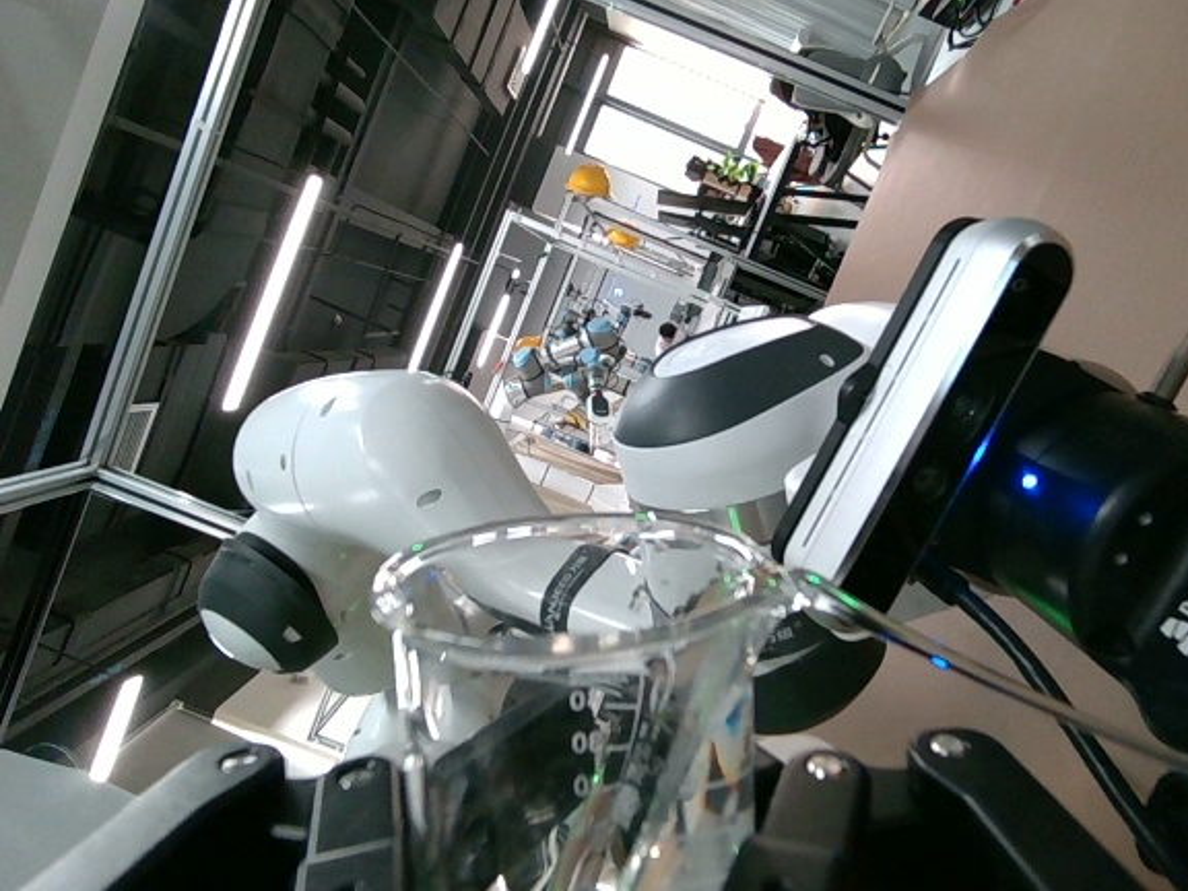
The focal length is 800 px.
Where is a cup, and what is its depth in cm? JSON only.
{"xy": [574, 652], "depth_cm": 10.5}
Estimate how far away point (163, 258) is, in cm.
140.5
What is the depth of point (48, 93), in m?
2.26
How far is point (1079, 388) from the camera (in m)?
0.22
